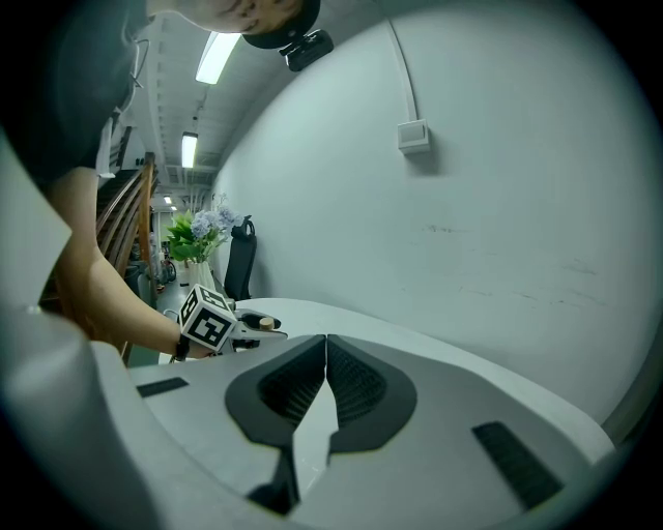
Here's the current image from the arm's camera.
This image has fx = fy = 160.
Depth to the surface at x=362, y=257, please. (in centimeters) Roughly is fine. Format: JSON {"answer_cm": 54}
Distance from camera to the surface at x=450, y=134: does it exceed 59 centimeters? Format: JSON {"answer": false}
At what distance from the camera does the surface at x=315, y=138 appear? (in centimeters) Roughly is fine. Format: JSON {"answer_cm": 63}
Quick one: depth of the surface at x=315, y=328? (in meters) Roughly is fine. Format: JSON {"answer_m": 0.48}
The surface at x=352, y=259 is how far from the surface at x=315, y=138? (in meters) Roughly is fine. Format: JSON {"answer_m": 0.60}
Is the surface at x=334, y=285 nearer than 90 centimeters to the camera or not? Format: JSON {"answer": true}
